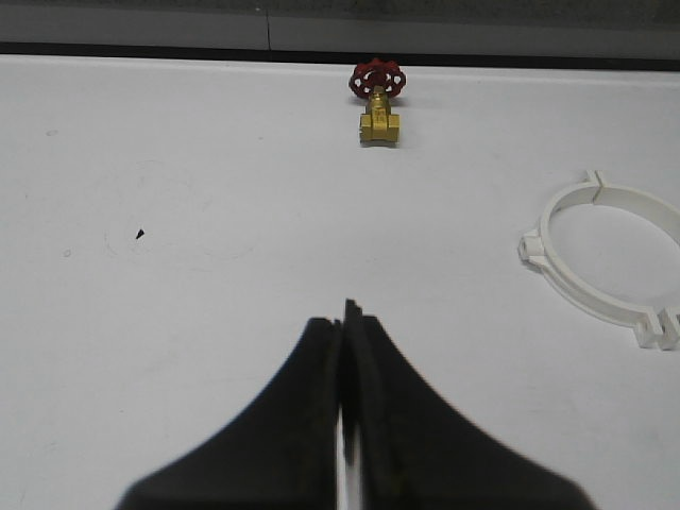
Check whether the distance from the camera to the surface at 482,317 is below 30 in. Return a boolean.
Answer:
true
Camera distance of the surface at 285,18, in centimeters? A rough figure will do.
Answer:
51 cm
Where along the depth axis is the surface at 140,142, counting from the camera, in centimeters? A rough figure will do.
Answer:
46 cm
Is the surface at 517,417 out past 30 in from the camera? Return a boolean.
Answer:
false
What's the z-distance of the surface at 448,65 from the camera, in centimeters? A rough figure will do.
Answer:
56 cm
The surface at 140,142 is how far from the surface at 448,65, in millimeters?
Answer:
324 mm
